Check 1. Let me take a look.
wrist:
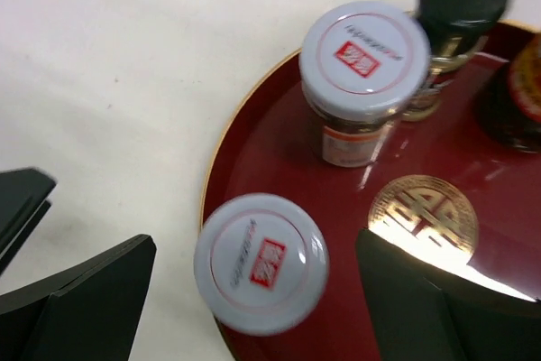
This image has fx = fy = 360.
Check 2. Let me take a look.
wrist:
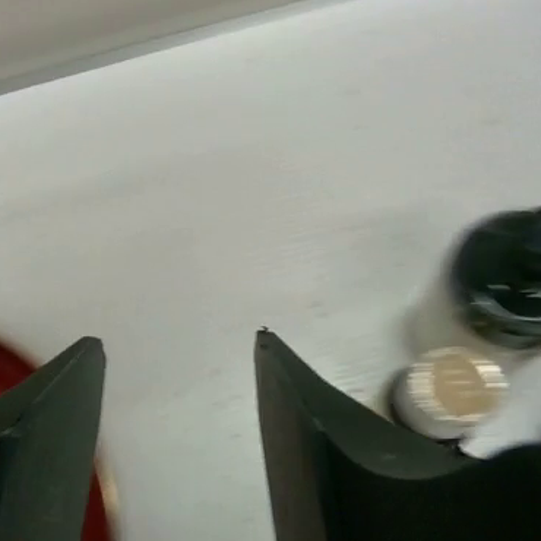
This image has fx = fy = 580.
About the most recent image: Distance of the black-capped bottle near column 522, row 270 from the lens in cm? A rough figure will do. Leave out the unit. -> 24
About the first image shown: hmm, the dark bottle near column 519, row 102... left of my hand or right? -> right
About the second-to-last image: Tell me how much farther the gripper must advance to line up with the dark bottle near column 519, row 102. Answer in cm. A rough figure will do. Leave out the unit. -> 9
